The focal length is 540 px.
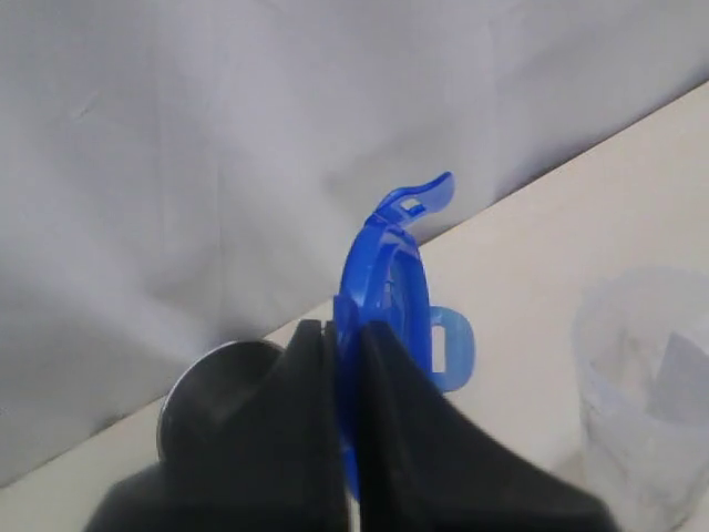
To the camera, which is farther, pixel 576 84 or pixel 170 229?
pixel 576 84

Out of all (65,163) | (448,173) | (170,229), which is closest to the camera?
(65,163)

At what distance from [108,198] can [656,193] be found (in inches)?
18.42

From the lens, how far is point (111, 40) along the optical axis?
33.3cm

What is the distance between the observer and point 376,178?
1.597ft

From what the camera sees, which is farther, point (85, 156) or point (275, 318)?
point (275, 318)

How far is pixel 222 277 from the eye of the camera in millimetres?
477

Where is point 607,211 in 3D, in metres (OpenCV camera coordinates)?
(0.237, -0.028, 0.510)

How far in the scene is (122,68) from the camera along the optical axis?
0.344m

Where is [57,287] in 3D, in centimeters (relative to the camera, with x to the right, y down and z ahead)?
(-22.0, 3.4, 41.0)

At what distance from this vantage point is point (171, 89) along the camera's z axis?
36.3 cm

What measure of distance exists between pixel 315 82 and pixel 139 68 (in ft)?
0.402

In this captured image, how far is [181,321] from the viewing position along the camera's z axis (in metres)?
0.487

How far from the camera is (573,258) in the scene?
1.597 ft

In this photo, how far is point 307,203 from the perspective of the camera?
469 millimetres

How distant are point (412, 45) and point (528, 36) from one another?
114 mm

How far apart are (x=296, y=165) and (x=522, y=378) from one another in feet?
0.804

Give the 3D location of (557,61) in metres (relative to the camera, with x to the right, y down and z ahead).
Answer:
(0.186, -0.162, 0.497)

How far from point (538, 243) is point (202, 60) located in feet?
1.091

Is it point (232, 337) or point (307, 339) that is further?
point (232, 337)

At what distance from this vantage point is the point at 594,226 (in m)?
0.502

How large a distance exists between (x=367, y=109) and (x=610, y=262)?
24.7 centimetres

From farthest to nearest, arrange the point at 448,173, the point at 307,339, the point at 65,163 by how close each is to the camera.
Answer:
the point at 448,173 > the point at 65,163 > the point at 307,339
